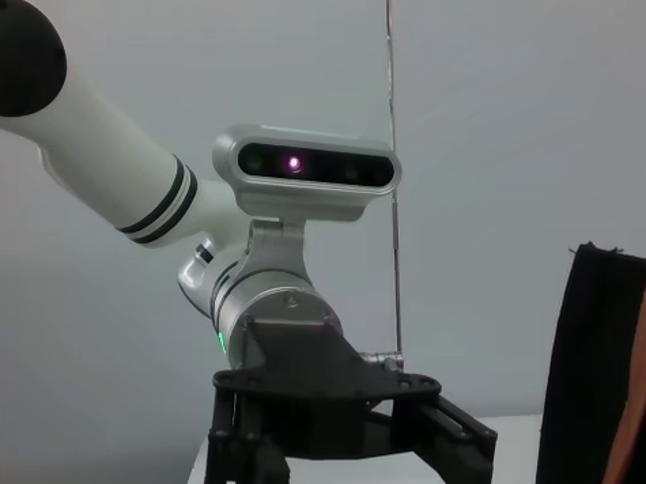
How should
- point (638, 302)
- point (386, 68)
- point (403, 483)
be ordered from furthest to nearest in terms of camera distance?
point (386, 68), point (403, 483), point (638, 302)

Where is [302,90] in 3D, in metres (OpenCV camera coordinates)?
(-0.021, -0.157, 0.853)

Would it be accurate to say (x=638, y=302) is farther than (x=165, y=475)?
No

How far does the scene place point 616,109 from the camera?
853 mm

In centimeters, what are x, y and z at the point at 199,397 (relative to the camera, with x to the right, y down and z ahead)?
(-13.1, 16.6, 87.6)

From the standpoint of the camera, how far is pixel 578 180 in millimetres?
858

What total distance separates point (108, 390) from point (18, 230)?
192 millimetres

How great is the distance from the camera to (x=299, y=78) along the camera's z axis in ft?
2.797

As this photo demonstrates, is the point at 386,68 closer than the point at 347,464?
No

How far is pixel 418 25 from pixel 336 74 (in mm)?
97

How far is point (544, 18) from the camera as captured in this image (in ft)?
2.780

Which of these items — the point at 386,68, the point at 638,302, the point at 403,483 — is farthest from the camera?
the point at 386,68

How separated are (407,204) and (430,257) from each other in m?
0.061

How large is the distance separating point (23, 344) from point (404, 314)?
40.1 centimetres

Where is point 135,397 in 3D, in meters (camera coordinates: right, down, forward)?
(-0.199, 0.165, 0.876)

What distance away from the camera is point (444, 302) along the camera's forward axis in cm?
86.8

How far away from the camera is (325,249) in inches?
34.03

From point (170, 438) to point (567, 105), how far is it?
0.544 meters

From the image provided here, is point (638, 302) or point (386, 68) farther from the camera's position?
point (386, 68)

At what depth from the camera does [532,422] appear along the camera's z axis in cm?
83.7

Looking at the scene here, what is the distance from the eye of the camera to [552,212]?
0.861m

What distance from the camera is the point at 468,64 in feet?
2.792

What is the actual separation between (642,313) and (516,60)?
0.591m
